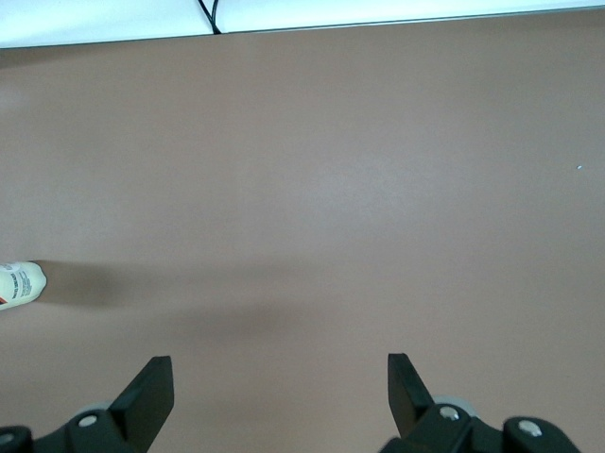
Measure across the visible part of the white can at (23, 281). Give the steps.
Physical size ≈ 6.6 cm
Opposite edges: (23, 261), (23, 303)
Size in pixels = 303 - 261 = 42 px
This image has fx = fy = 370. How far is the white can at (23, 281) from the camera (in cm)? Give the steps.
Depth = focal length · physical size / size in pixels = 370 · 6.6 / 42 = 58.1 cm
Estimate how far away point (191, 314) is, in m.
0.629
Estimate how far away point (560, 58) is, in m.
0.607
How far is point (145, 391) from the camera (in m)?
0.124
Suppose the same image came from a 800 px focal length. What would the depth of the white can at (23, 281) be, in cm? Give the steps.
Depth = focal length · physical size / size in pixels = 800 · 6.6 / 42 = 125.7 cm
